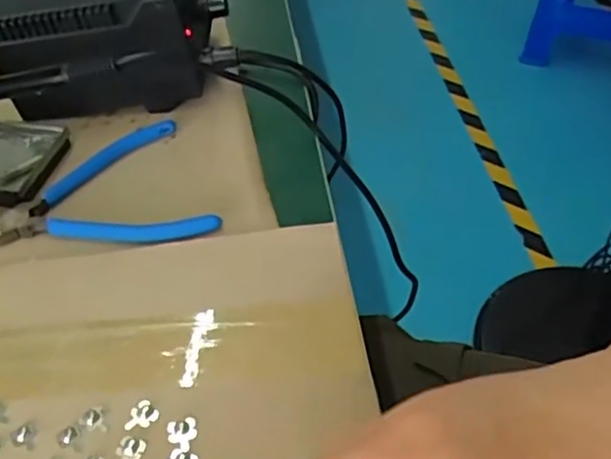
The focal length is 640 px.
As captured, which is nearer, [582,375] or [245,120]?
[582,375]

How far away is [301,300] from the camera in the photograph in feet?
1.134

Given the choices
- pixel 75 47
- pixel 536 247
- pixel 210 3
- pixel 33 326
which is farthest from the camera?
pixel 536 247

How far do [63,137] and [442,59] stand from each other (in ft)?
5.730

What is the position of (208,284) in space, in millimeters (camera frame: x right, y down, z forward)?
(-54, 30, 353)

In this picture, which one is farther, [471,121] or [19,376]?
[471,121]

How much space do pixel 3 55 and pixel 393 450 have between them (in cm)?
38.4

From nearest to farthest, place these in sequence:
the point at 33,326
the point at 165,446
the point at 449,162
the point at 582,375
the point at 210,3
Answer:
the point at 582,375 < the point at 165,446 < the point at 33,326 < the point at 210,3 < the point at 449,162

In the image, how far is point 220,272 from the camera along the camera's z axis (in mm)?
359

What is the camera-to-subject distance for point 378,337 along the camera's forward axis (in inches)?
20.69

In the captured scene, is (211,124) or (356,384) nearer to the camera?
(356,384)

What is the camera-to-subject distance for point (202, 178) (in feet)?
1.420

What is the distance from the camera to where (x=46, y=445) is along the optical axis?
0.296 metres

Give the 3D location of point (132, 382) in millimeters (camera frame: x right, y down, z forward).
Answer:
(-85, 76, 315)

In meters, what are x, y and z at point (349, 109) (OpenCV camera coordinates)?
(0.121, -0.329, 1.760)

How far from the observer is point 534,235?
4.724 feet

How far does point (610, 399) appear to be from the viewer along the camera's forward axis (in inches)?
8.21

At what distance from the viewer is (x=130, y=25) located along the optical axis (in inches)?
16.58

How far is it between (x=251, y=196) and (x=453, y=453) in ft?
0.799

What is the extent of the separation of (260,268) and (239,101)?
16.1 centimetres

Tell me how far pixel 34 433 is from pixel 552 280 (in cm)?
108.2

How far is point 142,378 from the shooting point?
0.316 m

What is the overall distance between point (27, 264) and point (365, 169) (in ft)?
4.502
